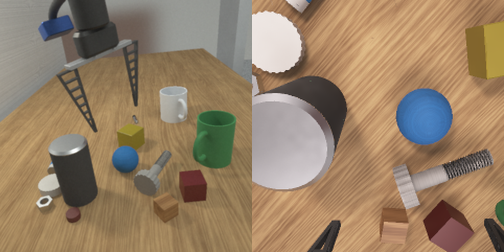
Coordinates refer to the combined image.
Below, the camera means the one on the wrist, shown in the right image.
| the cube at (448,227)–the spot at pixel (257,228) distance (centimeters) | 23 |
| estimated depth of the ball at (423,116) (centimeters) | 23 |
| estimated depth of the can at (287,134) (centimeters) | 16 |
| the cap at (272,42) depth value (centimeters) | 25 |
| the block at (393,225) camera range (centimeters) | 29 |
| the cube at (448,227) range from camera (centimeters) | 29 |
